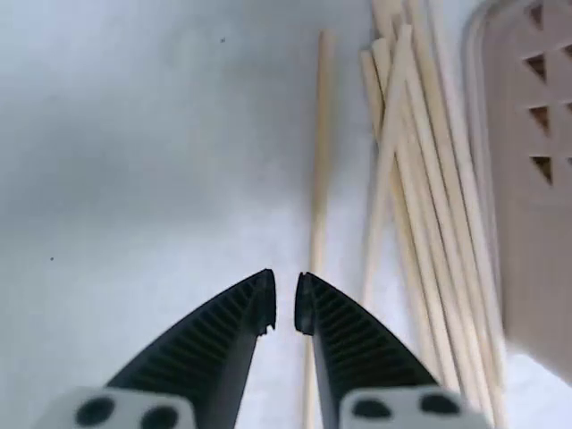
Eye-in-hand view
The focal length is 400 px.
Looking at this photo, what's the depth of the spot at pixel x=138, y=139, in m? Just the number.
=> 0.142
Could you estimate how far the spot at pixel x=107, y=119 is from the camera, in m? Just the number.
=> 0.139
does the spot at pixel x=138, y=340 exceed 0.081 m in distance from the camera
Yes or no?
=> Yes.
